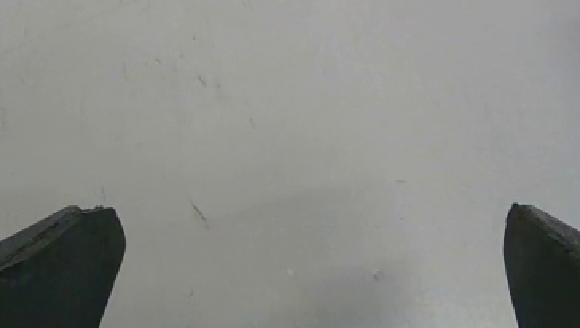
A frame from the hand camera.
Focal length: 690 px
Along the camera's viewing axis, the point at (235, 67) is 25.3 cm out.
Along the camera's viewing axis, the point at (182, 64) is 25.2 cm out.
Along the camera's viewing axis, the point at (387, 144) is 24.5 cm out.
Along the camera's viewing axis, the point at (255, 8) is 26.3 cm out.
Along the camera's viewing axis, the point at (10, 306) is 10.3 cm out.
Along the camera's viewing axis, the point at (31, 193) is 23.1 cm out.
